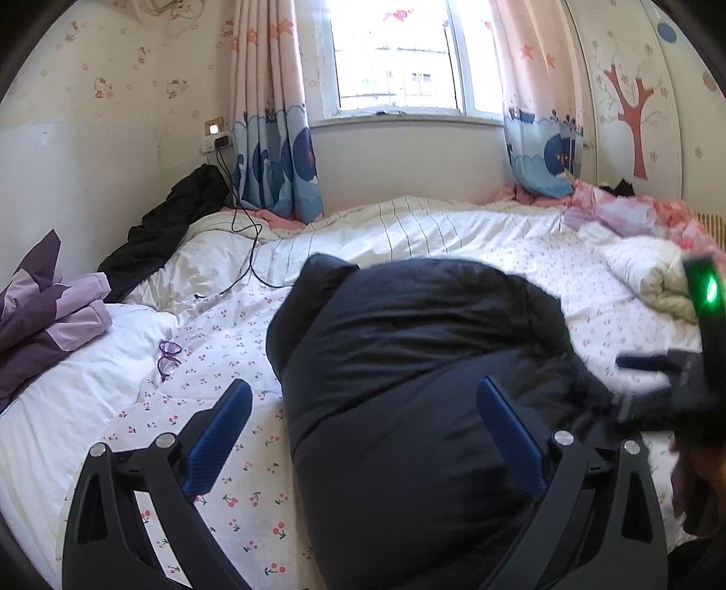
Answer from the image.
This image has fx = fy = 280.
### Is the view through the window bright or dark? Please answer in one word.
Bright.

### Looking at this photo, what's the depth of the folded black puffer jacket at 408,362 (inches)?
The folded black puffer jacket at 408,362 sits about 7 inches away.

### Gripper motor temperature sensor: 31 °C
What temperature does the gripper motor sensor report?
31 °C.

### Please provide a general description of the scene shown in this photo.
The photo shows a bedroom in which a large black padded garment lies on a bed with printed sheets, with the gripper's jaws in the foreground. Other bedding and clothing are spread around the bed, and a window with patterned curtains is set in the wall behind it. Part of another dark device with a green light is visible at the right edge.

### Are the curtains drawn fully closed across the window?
No, the curtains are drawn apart, leaving the window uncovered.

